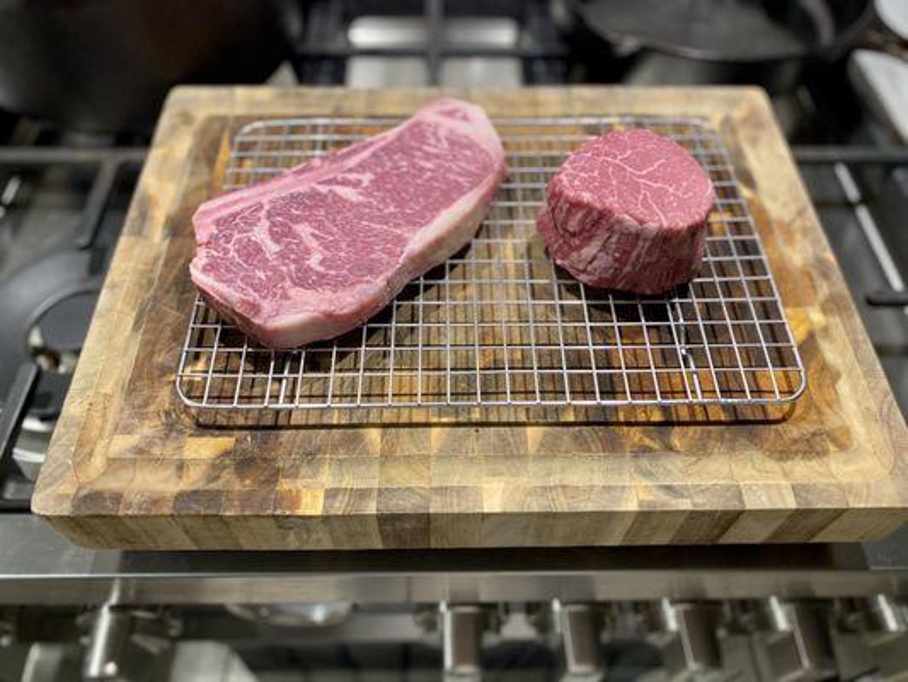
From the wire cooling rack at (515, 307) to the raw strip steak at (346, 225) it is 0.099 meters.
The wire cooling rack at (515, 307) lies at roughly 0.617 meters from the camera.
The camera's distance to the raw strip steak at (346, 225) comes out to 0.626 meters.
